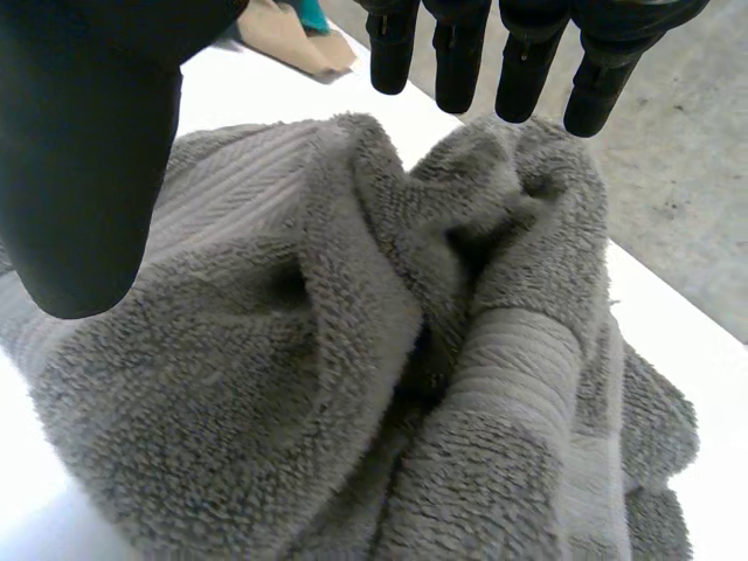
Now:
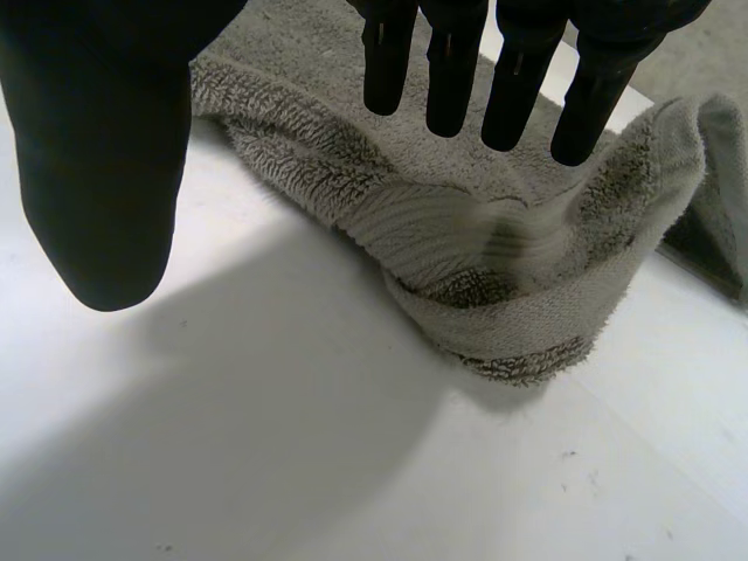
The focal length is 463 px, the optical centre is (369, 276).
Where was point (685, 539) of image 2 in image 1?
out of view
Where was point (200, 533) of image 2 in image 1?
out of view
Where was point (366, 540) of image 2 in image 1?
out of view
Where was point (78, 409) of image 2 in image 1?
out of view
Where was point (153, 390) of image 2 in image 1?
out of view
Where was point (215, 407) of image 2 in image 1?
out of view
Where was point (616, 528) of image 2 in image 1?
out of view
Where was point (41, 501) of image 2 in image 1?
out of view
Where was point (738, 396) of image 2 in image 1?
out of view
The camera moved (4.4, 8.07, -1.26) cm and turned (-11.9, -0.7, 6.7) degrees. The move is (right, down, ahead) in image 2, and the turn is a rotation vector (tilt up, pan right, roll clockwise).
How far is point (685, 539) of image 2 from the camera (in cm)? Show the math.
Match in image 1: out of view, so can't triangulate
Depth by eye ≈ 15.7 cm
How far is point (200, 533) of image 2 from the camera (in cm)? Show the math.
Match in image 1: out of view, so can't triangulate
Depth by eye ≈ 11.4 cm
